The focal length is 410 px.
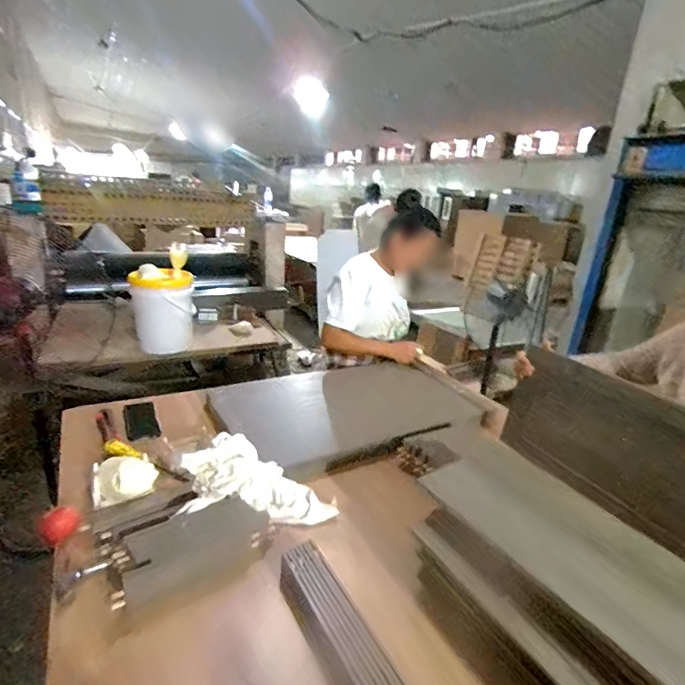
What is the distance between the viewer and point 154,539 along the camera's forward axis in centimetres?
73.1

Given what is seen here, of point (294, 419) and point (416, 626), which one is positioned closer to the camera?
point (416, 626)

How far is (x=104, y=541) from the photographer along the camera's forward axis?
0.731 metres

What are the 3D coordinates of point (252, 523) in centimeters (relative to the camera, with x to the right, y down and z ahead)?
(-17.2, 34.5, 78.9)

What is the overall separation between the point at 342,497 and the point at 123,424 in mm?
658

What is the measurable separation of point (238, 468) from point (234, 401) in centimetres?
52.0

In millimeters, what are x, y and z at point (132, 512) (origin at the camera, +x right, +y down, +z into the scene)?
(-405, 328, 798)

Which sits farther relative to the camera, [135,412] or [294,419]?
[294,419]

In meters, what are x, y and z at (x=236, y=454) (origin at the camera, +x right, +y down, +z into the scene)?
(-0.219, 0.231, 0.852)

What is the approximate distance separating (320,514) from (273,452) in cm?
54.4

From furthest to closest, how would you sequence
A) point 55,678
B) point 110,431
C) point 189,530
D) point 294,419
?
1. point 294,419
2. point 110,431
3. point 189,530
4. point 55,678

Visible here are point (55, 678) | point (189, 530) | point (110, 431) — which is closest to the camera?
point (55, 678)

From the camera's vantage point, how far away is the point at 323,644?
0.642m

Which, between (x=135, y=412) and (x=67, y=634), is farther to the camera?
(x=135, y=412)

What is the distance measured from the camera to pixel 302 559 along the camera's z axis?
699 mm

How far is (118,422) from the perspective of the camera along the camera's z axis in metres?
1.138

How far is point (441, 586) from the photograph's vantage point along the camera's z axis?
68.8 centimetres

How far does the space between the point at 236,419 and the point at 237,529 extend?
0.588 m

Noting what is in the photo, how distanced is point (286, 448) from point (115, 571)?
0.723m

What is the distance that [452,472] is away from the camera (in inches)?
40.25

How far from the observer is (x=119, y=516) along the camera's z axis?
0.787m

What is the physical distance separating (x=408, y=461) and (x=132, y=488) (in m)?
0.627

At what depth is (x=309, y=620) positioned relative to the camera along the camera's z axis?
0.661 metres
